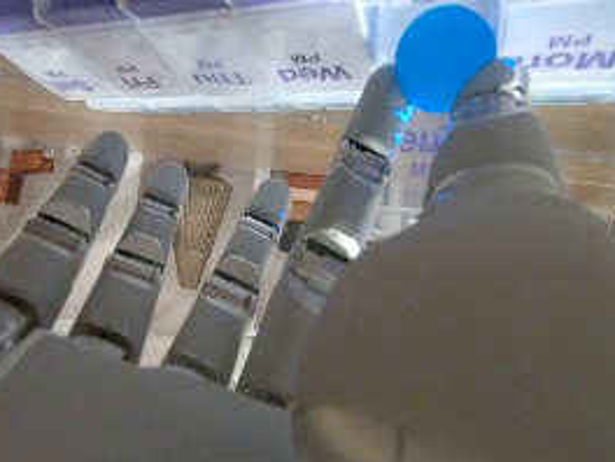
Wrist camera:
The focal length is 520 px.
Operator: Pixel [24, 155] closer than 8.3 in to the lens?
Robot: no
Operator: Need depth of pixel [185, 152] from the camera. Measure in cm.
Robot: 51.6 cm
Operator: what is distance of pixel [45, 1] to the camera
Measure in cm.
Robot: 14.8 cm
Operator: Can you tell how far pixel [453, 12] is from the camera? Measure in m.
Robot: 0.124 m
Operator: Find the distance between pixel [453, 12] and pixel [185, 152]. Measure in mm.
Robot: 424 mm
